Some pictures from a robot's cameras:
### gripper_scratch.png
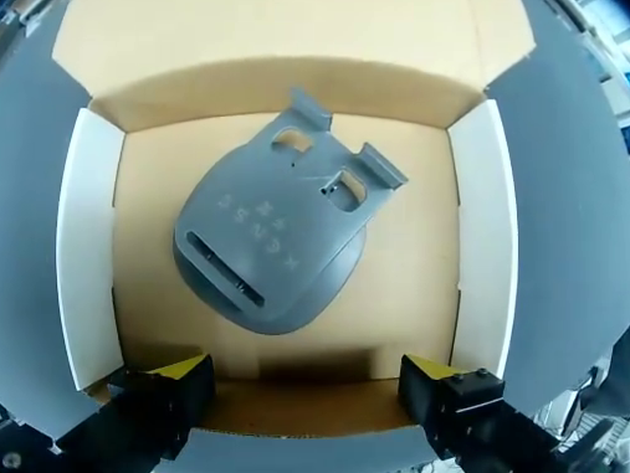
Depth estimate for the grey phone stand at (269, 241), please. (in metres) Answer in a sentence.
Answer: Its depth is about 0.106 m.
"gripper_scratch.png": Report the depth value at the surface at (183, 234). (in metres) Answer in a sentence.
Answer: It's about 0.107 m away.
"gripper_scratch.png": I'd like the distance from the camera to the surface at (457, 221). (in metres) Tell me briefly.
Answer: Roughly 0.125 m.
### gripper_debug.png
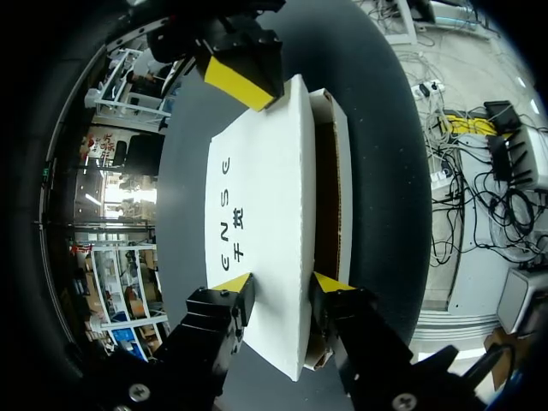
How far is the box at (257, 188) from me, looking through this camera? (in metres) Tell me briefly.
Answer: About 0.123 m from the camera.
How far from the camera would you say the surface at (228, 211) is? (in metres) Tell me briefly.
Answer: 0.152 m, roughly.
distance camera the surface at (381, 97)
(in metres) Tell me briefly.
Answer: Maybe 0.113 m.
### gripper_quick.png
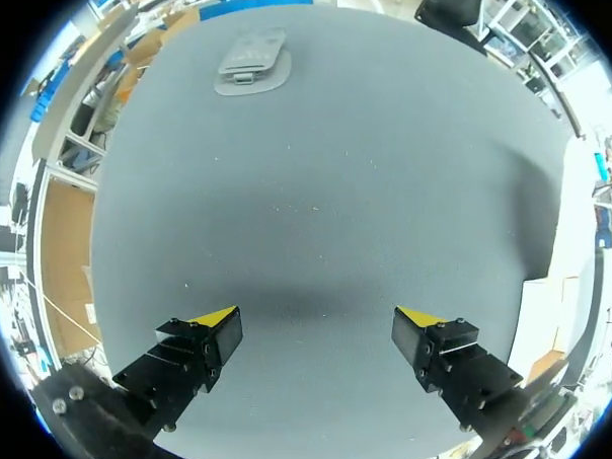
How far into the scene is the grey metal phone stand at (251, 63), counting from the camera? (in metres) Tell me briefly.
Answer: Roughly 0.159 m from the viewpoint.
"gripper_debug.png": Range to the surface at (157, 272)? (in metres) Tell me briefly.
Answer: 2.150 m or so.
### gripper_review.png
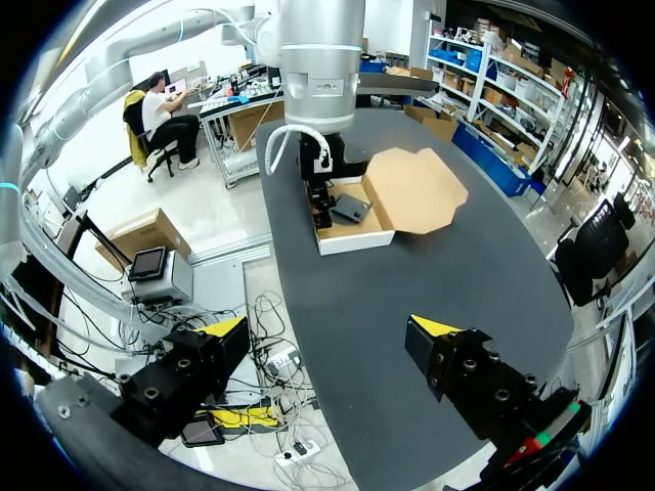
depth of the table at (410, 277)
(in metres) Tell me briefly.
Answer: Roughly 0.375 m.
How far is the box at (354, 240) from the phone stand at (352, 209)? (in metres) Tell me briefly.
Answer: Close to 0.085 m.
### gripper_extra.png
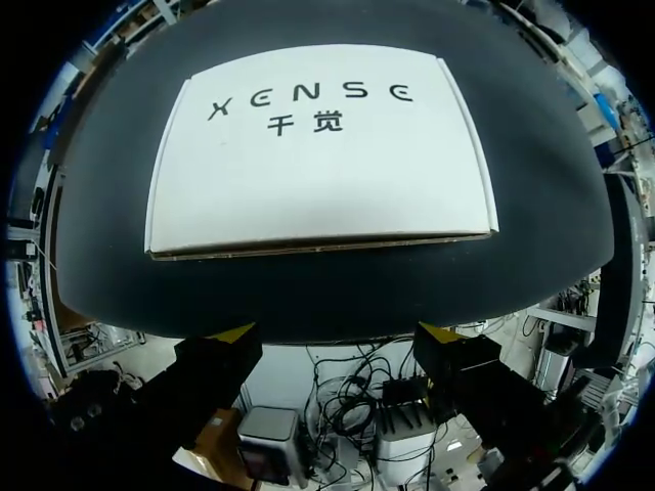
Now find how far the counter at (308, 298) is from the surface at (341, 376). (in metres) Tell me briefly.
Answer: About 0.792 m.
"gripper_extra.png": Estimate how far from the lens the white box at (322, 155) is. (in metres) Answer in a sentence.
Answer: It's roughly 0.093 m from the lens.
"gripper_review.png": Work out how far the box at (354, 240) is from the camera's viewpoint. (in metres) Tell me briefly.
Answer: About 0.388 m.
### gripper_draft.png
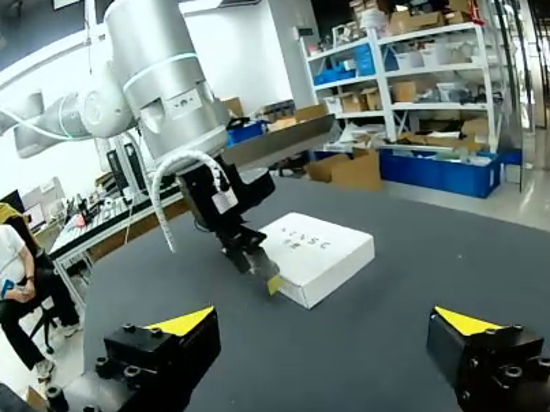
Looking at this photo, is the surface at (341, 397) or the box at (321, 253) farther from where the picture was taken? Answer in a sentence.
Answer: The more distant is the box at (321, 253).
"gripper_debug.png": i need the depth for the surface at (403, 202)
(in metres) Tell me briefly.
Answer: 0.107 m, roughly.
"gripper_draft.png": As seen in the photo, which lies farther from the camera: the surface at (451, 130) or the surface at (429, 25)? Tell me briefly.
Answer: The surface at (451, 130).
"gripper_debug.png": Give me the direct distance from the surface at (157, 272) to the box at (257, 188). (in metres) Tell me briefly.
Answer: roughly 2.919 m
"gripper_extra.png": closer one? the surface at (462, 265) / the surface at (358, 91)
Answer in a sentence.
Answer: The surface at (358, 91) is in front.
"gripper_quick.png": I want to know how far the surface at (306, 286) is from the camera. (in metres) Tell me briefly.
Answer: Approximately 0.155 m.
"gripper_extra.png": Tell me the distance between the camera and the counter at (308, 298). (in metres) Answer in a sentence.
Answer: I'd say 0.132 m.
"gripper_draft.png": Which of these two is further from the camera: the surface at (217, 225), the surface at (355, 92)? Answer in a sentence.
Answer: That's the surface at (355, 92).
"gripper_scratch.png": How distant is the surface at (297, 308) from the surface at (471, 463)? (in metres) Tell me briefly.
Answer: Roughly 0.089 m in a straight line.
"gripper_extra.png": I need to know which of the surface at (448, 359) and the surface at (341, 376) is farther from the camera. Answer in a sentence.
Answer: The surface at (341, 376) is the farther one.
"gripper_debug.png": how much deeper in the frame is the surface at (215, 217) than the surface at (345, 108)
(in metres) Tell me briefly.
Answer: Roughly 0.035 m.
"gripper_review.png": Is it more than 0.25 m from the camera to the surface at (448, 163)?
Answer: Yes.
